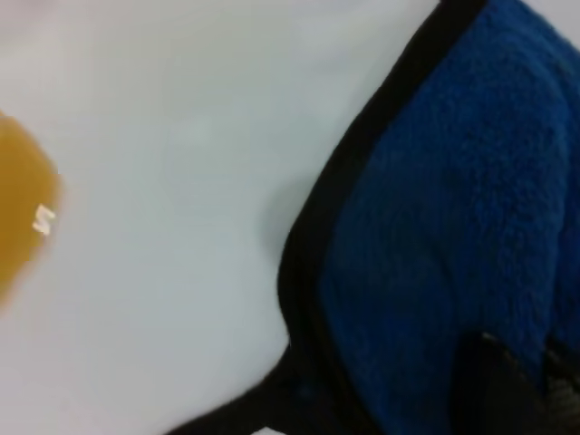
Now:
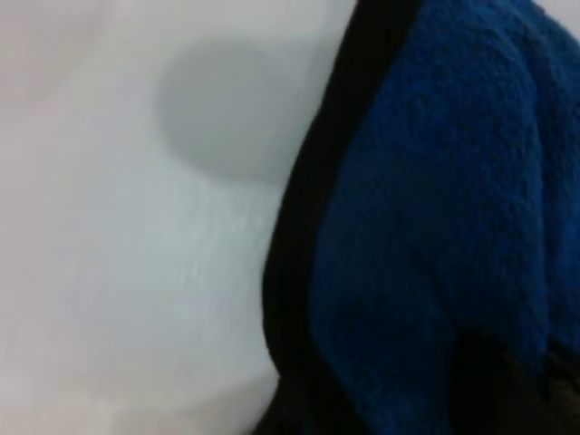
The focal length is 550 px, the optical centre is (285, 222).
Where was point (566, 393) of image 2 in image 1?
on the gripper
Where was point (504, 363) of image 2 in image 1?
on the gripper
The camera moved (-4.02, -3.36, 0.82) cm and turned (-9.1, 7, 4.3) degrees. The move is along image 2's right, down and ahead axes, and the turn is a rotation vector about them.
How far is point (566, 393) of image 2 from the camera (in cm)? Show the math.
Match in image 1: it moves with the camera, so can't triangulate
Estimated depth ≈ 10.7 cm
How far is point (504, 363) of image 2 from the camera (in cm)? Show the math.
Match in image 1: it moves with the camera, so can't triangulate
Estimated depth ≈ 10.7 cm
